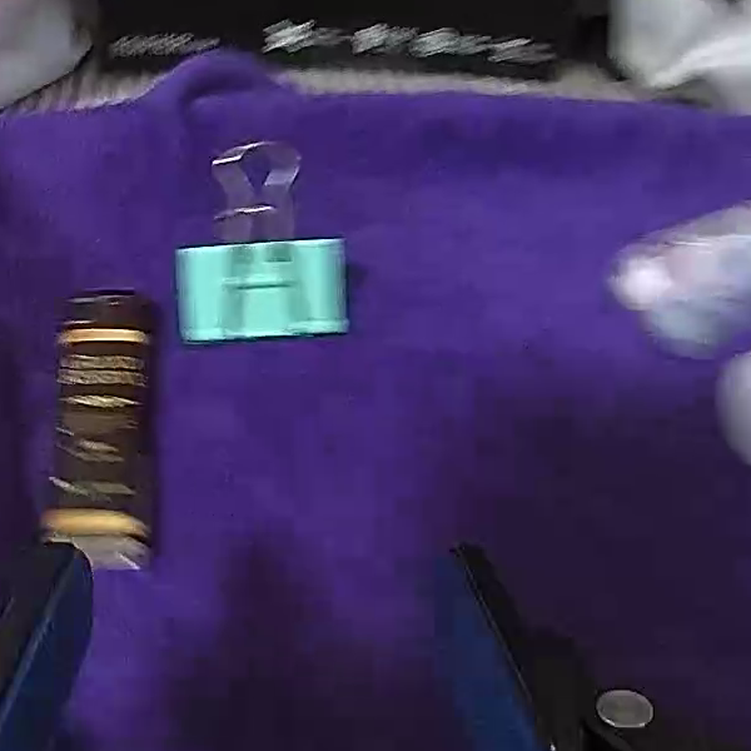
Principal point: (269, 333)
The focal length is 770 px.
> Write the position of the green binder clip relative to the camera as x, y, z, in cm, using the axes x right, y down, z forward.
(0.0, -2.2, 21.0)
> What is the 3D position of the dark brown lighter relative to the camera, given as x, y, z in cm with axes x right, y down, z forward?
(-3.8, 2.4, 18.0)
